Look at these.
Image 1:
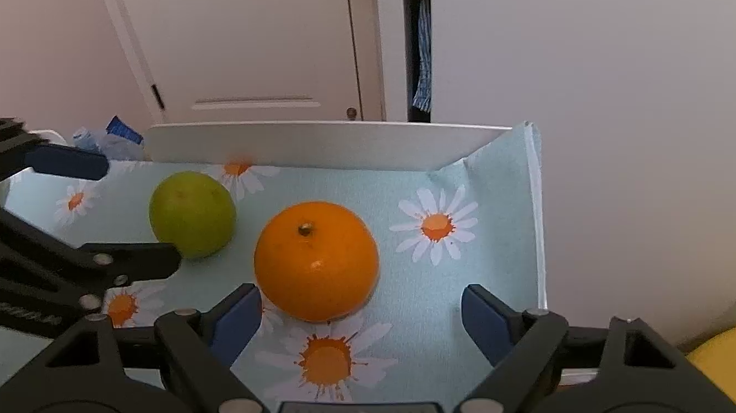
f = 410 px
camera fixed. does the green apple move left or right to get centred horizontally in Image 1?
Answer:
right
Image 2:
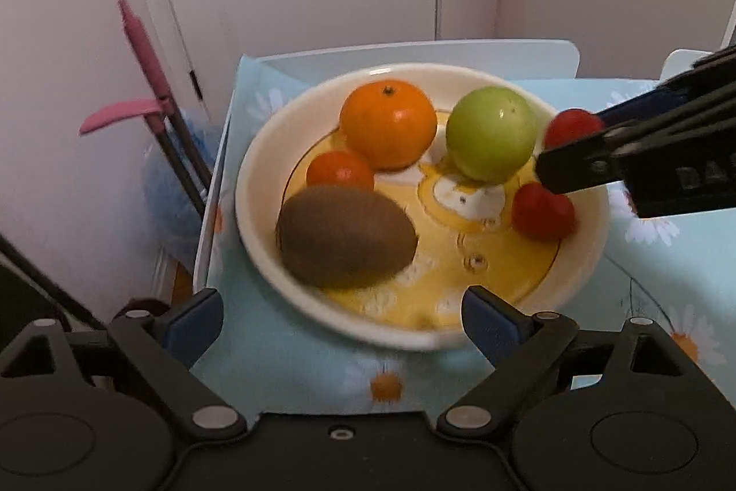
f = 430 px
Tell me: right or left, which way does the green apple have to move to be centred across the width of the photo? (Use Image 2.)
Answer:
left
